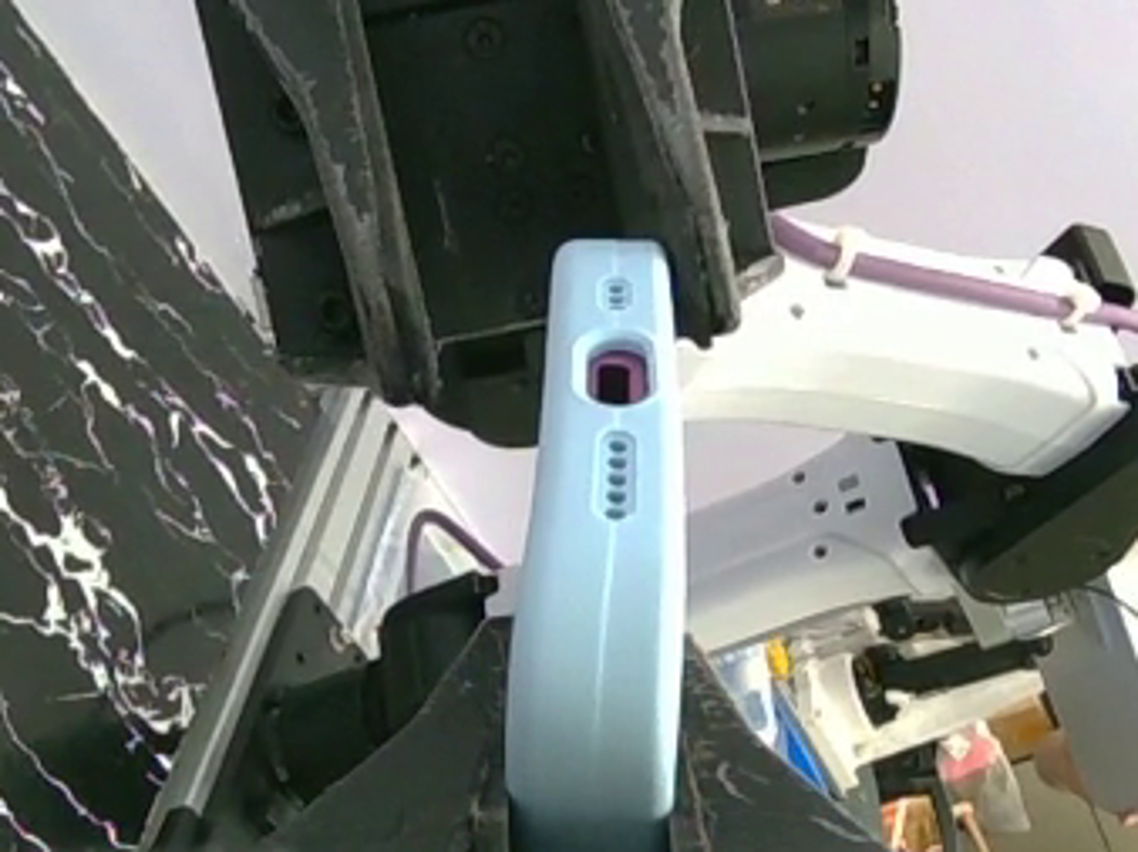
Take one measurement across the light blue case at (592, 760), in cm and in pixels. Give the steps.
Physical size: about 1.2 cm
Edge pixels: (509, 757), (673, 764)
Size in the image = sqrt((673 - 509)^2 + (764 - 757)^2) = 164 px
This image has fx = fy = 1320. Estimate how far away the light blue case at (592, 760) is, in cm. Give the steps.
Distance = focal length * physical size / size in the image = 1320 * 1.2 / 164 = 9.7 cm
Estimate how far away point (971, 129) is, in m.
0.778
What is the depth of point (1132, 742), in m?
1.149
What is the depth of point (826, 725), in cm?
151.6
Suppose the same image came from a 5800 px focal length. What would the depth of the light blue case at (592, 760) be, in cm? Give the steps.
Distance = focal length * physical size / size in the image = 5800 * 1.2 / 164 = 42.4 cm
